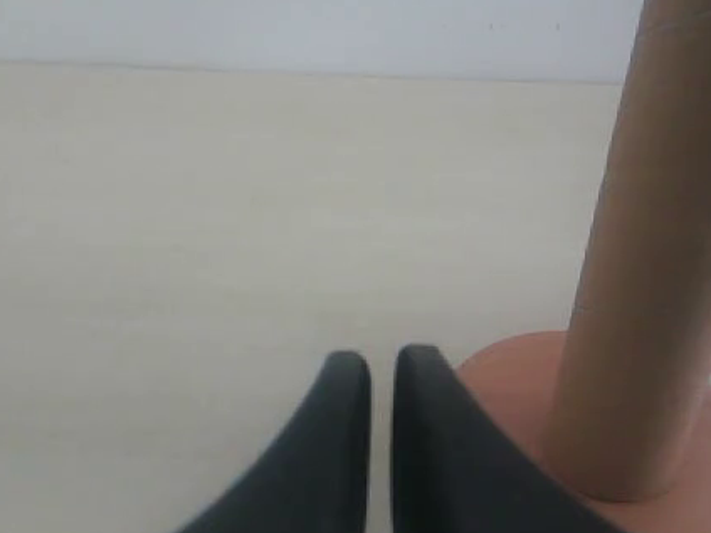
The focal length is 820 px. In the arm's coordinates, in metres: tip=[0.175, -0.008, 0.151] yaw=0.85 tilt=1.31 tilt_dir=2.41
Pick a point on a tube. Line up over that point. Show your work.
Tube: pixel (688, 179)
Going straight down, the gripper lands: below the image
Error right in the image ≈ 0.085 m
Error up in the image ≈ 0.119 m
Image right, in the arm's axes = (cos(yaw), sin(yaw)) = (cos(0.85), sin(0.85)) = (0.660, 0.751)
Image up, in the arm's axes = (-sin(yaw), cos(yaw)) = (-0.751, 0.660)
Move = error right × image right + error up × image up = 0.085 × (0.660, 0.751) + 0.119 × (-0.751, 0.660) = (-0.033, 0.142) m
New position = tip + move = (0.175, -0.008) + (-0.033, 0.142) = (0.142, 0.134) m
Distance to move = √((-0.033)² + 0.142²) = 0.146 m
Lined up before the move (within 0.02 m)? 0.146 ≥ 0.02, so no
